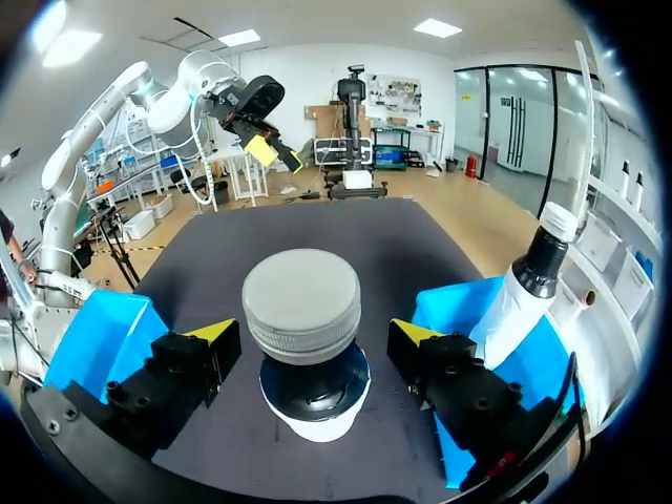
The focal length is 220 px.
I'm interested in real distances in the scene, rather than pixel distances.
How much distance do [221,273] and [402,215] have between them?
17.25 inches

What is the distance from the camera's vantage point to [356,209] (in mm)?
570

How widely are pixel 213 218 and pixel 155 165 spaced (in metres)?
3.14

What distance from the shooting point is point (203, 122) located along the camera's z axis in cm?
38.9

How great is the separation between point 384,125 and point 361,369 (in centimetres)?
430.1

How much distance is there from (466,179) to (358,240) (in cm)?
395.1

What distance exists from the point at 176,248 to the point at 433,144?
477.6 cm

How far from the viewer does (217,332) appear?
0.09 m

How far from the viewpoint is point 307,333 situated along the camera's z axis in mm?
60

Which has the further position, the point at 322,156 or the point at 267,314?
the point at 322,156

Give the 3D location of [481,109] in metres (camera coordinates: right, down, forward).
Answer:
(2.899, -2.500, 2.720)

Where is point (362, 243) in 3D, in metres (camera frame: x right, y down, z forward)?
(0.078, -0.005, 0.441)

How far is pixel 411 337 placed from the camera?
0.08 meters

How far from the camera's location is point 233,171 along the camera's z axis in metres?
2.54

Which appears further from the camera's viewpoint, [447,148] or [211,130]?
[447,148]

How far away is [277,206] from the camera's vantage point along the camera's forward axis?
1.980ft

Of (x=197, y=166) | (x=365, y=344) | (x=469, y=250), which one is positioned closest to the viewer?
(x=365, y=344)

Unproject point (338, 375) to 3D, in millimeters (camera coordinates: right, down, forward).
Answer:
(7, 57, 85)

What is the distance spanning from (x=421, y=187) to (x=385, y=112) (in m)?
1.89

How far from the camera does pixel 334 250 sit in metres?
0.42

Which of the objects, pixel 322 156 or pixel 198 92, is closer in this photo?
pixel 198 92

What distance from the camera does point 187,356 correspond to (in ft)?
0.19

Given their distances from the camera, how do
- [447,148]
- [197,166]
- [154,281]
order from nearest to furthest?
1. [154,281]
2. [197,166]
3. [447,148]
